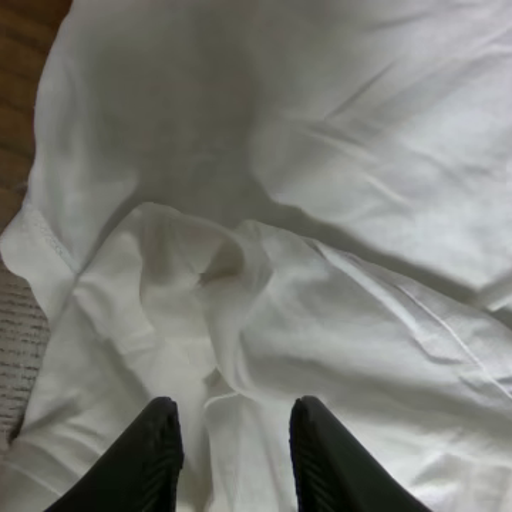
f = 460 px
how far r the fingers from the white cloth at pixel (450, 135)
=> 14.1 cm
